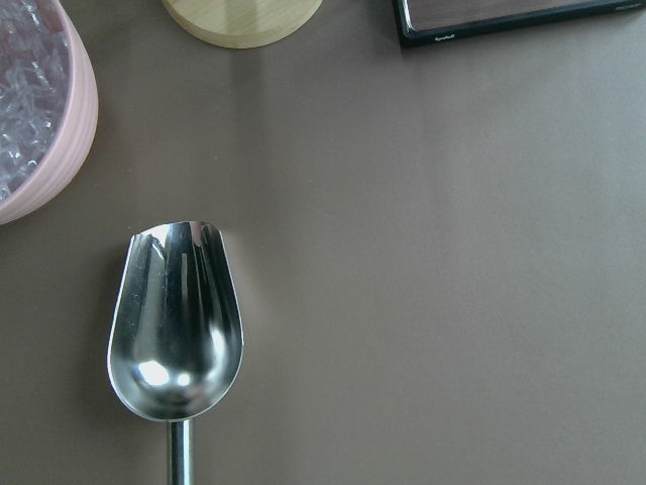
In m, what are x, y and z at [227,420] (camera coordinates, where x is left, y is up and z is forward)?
(0.075, -0.139, 0.361)

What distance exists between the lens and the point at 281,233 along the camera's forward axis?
372mm

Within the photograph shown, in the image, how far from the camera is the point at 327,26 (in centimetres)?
38.3

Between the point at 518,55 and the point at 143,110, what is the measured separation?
0.307 m

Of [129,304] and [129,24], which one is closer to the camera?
[129,304]

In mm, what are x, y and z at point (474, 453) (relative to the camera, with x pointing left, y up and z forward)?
(-114, -161, 353)

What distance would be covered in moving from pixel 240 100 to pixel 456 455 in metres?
0.325

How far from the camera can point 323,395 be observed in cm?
36.1

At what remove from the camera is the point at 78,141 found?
31.4 centimetres

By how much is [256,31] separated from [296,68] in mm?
42

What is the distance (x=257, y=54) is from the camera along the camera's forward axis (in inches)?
15.10

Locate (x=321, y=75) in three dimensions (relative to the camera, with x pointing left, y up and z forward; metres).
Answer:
(0.002, 0.135, 0.380)

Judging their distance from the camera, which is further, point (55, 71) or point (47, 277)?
point (47, 277)

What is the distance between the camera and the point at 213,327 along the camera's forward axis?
34.4 cm

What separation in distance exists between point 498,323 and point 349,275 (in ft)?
0.394

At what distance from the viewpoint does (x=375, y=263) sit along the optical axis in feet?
1.204

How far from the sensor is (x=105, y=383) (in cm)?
36.7

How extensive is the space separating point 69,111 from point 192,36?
141 mm

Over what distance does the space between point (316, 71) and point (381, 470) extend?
318 millimetres

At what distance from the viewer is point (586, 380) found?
1.163 feet

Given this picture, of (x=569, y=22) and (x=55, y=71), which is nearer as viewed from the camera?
(x=55, y=71)
